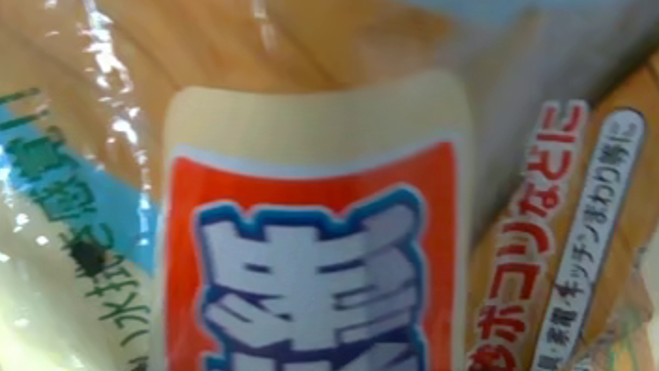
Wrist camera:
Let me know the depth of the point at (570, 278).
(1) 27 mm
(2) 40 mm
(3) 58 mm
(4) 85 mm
(4) 85 mm
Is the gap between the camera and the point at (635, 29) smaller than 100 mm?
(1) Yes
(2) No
(1) Yes
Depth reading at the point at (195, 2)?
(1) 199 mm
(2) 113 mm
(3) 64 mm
(3) 64 mm
